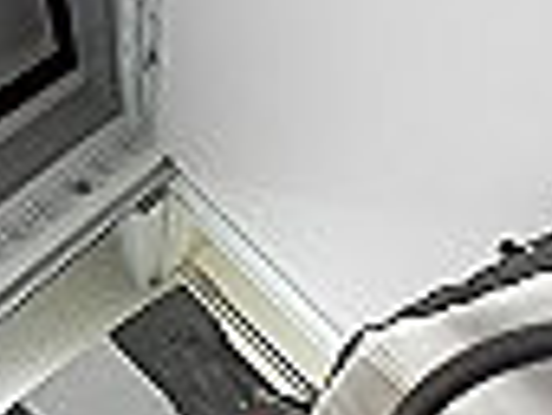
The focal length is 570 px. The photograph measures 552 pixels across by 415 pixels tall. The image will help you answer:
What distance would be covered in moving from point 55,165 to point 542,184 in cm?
125.2

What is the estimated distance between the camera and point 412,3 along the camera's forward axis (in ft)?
2.321

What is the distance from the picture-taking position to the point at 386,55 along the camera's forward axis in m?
0.793

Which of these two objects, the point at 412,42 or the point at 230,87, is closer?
the point at 412,42

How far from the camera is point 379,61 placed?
2.670ft

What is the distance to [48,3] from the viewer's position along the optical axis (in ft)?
5.005

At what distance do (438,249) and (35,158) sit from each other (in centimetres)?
110.1

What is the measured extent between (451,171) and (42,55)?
1282 mm

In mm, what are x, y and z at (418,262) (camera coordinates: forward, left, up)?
(1064, -271, -105)

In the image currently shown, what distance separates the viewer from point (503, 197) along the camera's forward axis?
804 mm

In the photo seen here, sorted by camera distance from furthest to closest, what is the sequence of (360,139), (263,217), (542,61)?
(263,217), (360,139), (542,61)

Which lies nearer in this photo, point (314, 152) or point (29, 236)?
point (314, 152)

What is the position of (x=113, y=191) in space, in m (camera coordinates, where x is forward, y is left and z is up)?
(1.564, 0.443, 0.043)

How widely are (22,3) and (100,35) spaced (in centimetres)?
34.3

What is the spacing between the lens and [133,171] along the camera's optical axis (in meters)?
1.590

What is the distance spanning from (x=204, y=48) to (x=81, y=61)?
591 mm

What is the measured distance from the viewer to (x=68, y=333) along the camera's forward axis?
103.72 inches

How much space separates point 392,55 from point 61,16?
1.097 meters

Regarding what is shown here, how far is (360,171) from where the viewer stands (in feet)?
3.327

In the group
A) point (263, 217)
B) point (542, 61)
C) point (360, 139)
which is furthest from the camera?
point (263, 217)

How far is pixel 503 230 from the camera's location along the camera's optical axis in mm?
847

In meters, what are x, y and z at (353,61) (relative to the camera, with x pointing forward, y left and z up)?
(0.853, -0.117, 0.218)
